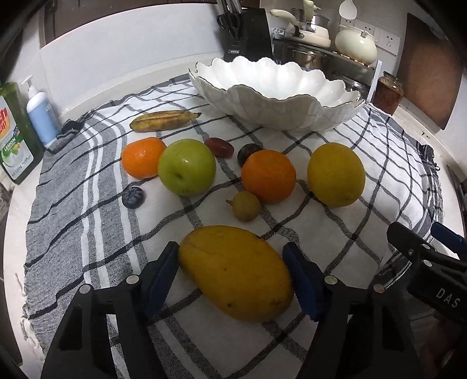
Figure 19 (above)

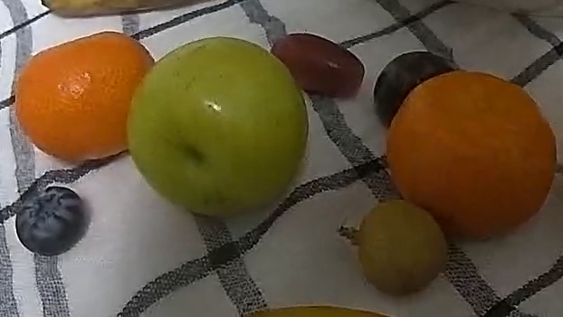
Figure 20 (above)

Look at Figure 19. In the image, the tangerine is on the left.
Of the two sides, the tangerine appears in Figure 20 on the left.
